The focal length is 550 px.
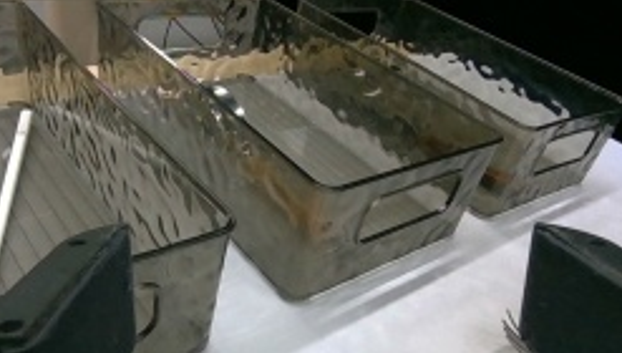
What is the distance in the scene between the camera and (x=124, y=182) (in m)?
0.288

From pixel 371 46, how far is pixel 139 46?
0.191 metres

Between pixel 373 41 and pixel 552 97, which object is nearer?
pixel 373 41

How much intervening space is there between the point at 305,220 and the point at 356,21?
37.2 centimetres

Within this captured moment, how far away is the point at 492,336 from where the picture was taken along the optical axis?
30.2 cm

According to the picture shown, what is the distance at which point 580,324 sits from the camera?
87 millimetres

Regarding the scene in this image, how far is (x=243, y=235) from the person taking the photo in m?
0.307

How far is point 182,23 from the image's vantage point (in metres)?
0.455

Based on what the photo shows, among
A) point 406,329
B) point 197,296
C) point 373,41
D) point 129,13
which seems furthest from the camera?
point 373,41

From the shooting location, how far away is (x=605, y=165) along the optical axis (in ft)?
1.741

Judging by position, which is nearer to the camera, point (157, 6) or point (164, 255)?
point (164, 255)

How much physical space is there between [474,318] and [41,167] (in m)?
0.277

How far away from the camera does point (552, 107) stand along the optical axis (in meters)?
0.502

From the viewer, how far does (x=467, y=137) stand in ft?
1.174

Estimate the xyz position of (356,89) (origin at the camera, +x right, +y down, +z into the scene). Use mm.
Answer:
(34, -66, 427)

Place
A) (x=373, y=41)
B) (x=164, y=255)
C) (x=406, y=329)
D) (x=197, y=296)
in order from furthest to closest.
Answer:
(x=373, y=41)
(x=406, y=329)
(x=197, y=296)
(x=164, y=255)

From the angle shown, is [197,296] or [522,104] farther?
[522,104]

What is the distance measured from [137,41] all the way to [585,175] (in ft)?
1.235

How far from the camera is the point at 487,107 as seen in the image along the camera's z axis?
0.381 metres

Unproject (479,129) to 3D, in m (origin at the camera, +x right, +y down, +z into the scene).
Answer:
(0.105, -0.029, 0.351)

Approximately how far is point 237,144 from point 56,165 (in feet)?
0.432

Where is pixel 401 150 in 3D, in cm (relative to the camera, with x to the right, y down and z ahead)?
(6.5, -1.9, 40.3)

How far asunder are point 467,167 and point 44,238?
0.240 m
